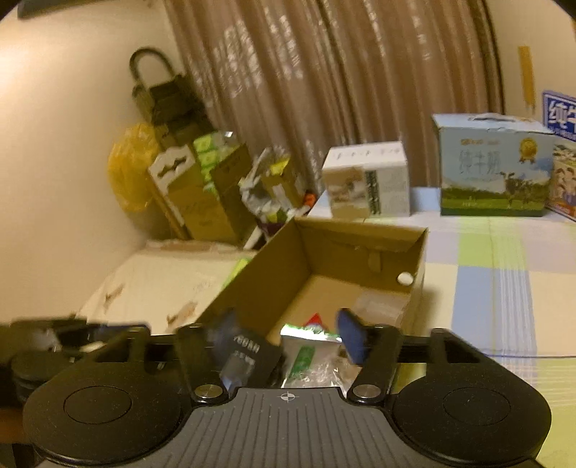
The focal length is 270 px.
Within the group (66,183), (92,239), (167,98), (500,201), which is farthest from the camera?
(167,98)

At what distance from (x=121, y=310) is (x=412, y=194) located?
47.88 inches

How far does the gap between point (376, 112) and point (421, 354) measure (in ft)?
4.886

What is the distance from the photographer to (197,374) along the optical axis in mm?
64

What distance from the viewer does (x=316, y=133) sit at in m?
1.489

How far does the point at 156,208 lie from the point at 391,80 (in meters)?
1.523

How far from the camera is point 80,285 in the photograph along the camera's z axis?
3.701 feet

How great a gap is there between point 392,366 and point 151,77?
1.966 meters

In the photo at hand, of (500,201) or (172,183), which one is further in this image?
(172,183)

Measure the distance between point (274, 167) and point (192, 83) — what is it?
1.149m

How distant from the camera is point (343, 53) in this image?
41.71 inches

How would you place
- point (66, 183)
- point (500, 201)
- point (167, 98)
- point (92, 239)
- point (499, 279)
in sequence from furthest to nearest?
point (167, 98) > point (92, 239) > point (66, 183) > point (500, 201) > point (499, 279)

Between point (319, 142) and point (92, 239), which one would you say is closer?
point (92, 239)

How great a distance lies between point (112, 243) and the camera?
4.256ft

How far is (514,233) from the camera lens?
399 millimetres

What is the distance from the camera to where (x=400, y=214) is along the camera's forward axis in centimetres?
54.9

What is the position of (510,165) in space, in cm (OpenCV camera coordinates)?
(43.8, -16.3, 37.4)

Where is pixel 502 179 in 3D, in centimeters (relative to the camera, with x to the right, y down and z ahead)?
(43.1, -13.8, 40.0)

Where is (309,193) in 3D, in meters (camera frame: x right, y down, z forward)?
(0.101, -0.261, 1.250)

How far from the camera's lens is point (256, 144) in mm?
1680

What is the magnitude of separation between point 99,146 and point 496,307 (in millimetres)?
1730

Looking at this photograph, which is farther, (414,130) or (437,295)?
(414,130)

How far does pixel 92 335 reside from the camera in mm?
165
